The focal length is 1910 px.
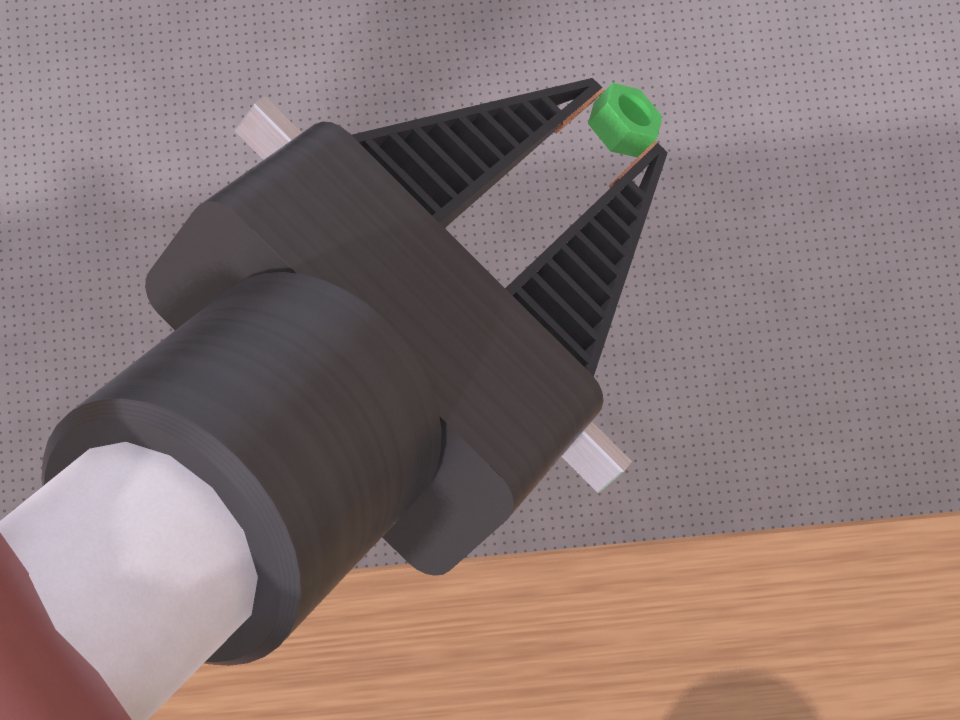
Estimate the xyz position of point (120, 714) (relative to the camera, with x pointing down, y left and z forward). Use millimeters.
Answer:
(65, 66, 348)

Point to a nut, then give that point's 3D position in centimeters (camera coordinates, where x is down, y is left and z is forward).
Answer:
(625, 120), at (-7.2, -4.4, 57.6)

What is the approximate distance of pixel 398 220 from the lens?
0.47 m

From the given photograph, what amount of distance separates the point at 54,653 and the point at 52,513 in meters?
0.04

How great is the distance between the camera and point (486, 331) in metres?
0.46

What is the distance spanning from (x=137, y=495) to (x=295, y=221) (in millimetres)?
95

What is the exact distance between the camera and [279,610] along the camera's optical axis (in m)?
0.40

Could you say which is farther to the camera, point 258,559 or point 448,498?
point 448,498

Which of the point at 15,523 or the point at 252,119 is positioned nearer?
the point at 15,523

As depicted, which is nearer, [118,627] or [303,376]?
[118,627]

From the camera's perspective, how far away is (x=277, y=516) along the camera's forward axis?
15.19 inches

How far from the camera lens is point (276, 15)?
1774 mm

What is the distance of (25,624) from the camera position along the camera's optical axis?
34.0cm

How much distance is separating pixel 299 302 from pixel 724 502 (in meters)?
1.30

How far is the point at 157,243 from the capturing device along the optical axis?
1.74 m

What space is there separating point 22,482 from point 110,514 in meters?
1.37

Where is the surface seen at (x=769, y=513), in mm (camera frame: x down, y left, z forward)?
(136, -256, 1689)

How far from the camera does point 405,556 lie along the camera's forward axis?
0.47 m
